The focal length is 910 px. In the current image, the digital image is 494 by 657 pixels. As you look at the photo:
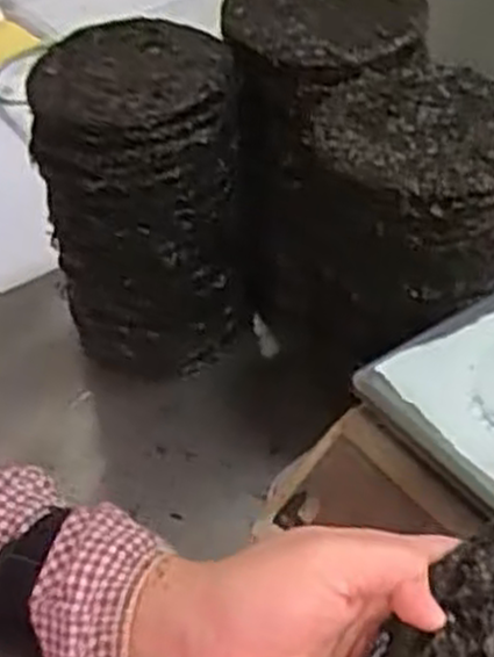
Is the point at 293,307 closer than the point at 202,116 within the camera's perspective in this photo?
No

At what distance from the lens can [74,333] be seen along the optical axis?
1.072 m

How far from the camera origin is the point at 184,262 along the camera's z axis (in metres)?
0.959

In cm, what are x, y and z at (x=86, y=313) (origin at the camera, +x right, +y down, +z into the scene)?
(-17.6, -1.4, 102.2)

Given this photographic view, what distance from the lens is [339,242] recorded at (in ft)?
2.678

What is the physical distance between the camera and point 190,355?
1.011 metres

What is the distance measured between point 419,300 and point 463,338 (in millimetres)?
177

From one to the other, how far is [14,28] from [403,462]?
1.336 meters

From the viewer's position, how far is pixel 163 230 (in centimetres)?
91.9

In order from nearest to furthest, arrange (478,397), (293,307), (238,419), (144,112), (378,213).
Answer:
(478,397) → (378,213) → (144,112) → (238,419) → (293,307)

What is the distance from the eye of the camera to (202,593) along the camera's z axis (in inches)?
13.31

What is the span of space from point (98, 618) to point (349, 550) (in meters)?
0.102

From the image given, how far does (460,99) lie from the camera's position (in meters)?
0.858

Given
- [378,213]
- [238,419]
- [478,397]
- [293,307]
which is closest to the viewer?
[478,397]

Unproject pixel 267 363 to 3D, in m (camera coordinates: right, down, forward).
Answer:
(0.024, 0.042, 1.044)

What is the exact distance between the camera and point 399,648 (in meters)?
0.343

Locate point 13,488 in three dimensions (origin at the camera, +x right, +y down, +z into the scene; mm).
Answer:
(-104, 71, 404)

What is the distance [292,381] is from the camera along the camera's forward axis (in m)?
0.998

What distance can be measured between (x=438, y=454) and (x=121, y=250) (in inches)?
18.24

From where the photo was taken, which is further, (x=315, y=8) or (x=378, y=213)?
(x=315, y=8)

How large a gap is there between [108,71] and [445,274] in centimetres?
38.9

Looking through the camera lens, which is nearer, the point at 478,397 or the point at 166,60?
the point at 478,397

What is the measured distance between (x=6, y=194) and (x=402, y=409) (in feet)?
3.502
